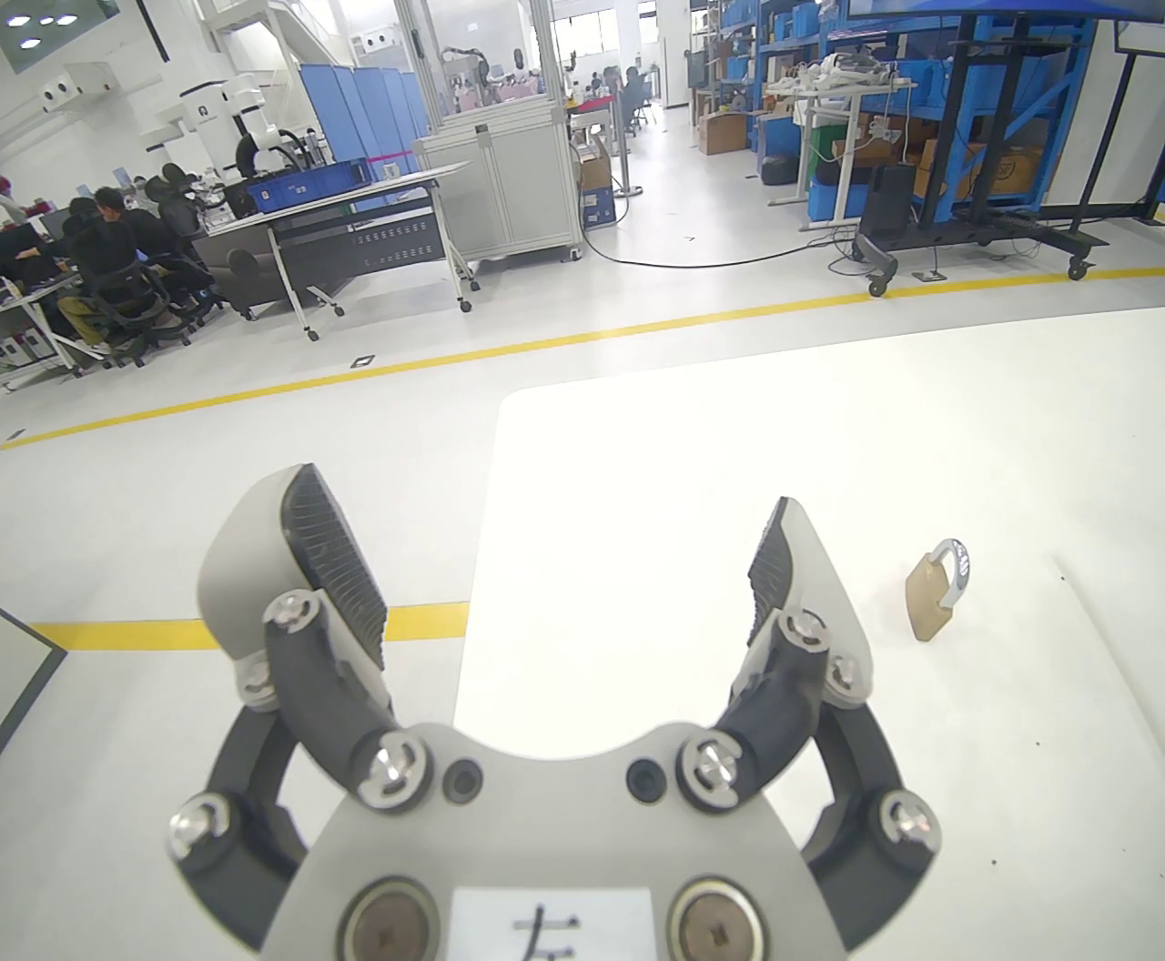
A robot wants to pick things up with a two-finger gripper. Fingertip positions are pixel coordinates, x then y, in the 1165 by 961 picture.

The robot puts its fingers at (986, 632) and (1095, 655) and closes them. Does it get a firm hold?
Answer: No

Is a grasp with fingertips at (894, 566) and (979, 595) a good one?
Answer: Yes

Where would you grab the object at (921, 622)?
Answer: [[934, 642], [946, 535]]

